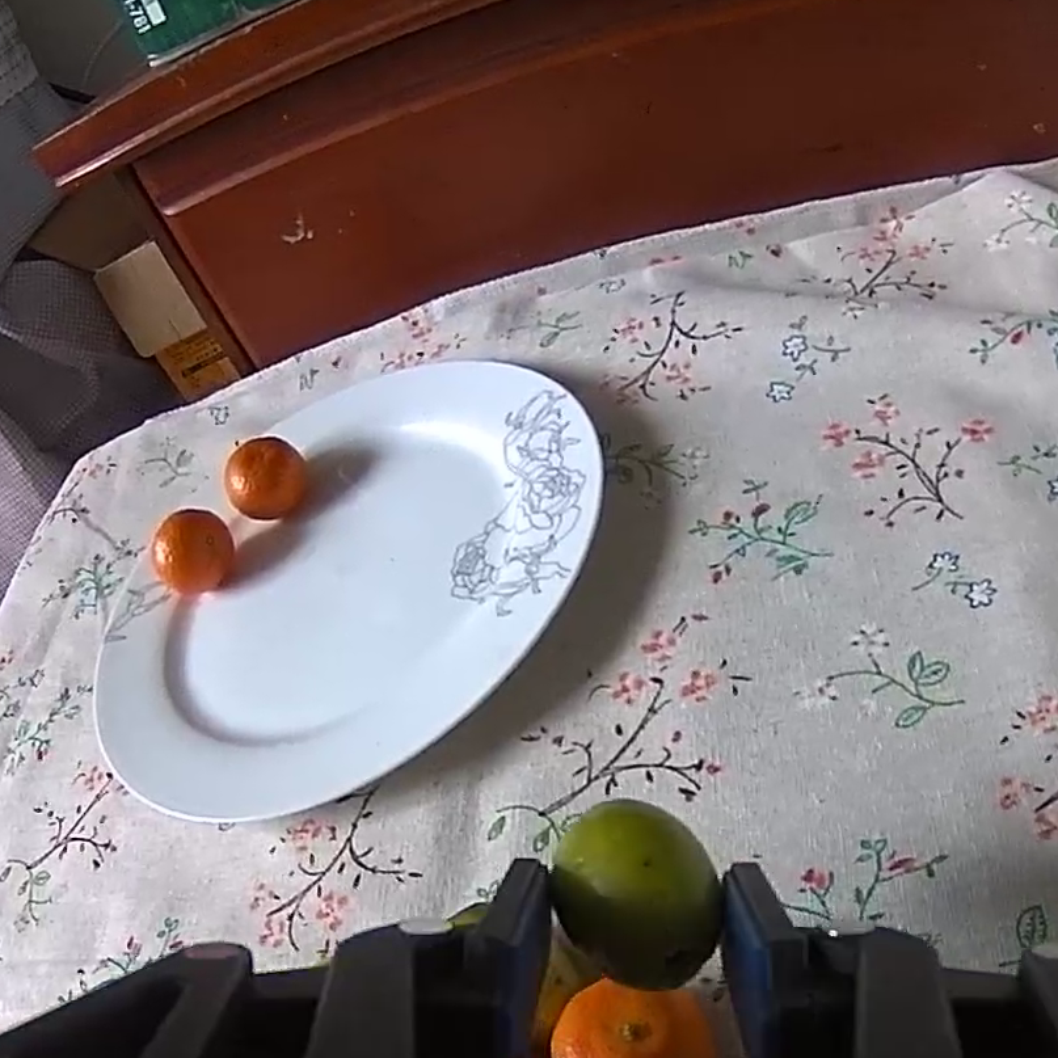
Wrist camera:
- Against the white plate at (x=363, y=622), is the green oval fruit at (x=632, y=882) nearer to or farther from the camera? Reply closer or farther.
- Closer.
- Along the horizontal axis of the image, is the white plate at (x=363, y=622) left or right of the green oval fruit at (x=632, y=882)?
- Left.
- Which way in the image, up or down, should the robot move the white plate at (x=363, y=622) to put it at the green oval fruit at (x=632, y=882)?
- Down.
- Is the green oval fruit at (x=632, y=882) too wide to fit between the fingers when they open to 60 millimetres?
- No.
